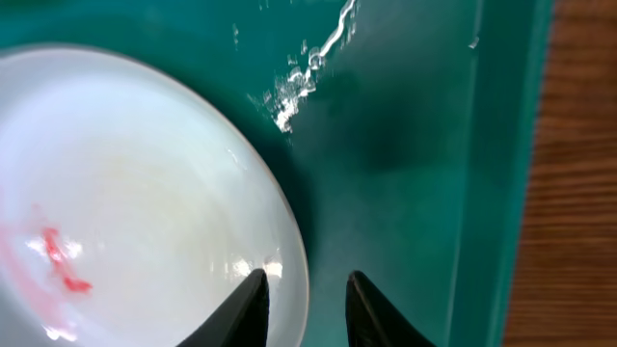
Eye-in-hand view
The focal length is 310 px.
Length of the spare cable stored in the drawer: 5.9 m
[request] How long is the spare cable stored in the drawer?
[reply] The spare cable is 5.9 m long.
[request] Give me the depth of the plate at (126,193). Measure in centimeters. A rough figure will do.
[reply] 15cm
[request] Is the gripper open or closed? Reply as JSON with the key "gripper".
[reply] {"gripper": "open"}
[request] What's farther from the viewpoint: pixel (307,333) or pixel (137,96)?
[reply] Pixel (307,333)
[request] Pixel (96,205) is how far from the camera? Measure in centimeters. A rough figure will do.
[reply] 15cm
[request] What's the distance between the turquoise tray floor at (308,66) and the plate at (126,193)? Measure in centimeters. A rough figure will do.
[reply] 10cm
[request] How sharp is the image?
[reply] Somewhat soft and blurry.
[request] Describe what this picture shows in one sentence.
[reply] A white round dish with red marks on it sits in a green tray on a brown wooden surface, with two dark gripper tips at the bottom edge.
